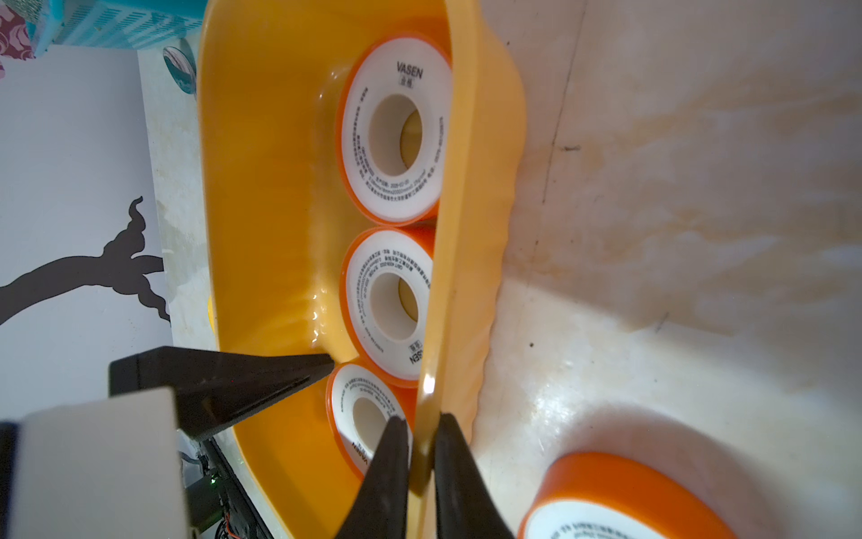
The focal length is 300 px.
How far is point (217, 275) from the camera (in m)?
0.18
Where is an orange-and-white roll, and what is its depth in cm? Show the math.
Position in the image: (384, 290)
Endpoints: (376, 375), (390, 227)
Size in pixels = √((390 − 376)² + (375 − 227)²) = 149 px
Real size ≈ 7.2 cm
Distance = focal length × real size ÷ size in pixels = 300 × 7.2 ÷ 149 = 14.5 cm
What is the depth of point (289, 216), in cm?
20.3
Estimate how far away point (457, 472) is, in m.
0.07
